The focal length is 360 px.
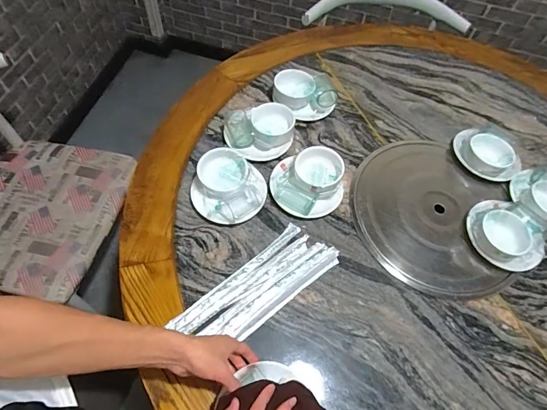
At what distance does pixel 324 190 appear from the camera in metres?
0.73

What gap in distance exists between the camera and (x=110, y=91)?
1.85 metres

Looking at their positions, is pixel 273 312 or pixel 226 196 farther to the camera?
pixel 226 196

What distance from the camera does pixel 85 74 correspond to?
168.0 centimetres

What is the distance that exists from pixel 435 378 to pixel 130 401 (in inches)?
36.92

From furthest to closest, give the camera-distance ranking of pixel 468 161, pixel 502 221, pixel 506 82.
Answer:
1. pixel 506 82
2. pixel 468 161
3. pixel 502 221

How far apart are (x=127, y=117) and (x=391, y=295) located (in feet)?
5.26

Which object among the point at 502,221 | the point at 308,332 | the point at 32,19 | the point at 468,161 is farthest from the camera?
the point at 32,19

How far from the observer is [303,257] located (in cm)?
68.2

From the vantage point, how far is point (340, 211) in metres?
0.75

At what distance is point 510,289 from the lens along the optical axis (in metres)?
0.70

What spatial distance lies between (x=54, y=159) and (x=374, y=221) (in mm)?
975

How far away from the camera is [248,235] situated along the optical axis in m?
0.71

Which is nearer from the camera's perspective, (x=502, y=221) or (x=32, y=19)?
(x=502, y=221)

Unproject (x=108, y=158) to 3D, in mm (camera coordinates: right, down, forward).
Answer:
(-516, -146, 1135)

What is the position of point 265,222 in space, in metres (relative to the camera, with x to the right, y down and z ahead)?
(-0.015, 0.035, 0.732)

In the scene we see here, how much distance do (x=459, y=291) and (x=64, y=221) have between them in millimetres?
1012

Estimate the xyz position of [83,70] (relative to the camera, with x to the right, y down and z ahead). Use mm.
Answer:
(-871, -617, 1663)

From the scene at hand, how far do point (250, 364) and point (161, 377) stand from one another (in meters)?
0.14

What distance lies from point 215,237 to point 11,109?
114.1 centimetres

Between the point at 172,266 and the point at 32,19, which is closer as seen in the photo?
the point at 172,266

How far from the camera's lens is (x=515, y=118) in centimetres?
91.7

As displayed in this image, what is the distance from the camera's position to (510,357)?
2.088ft
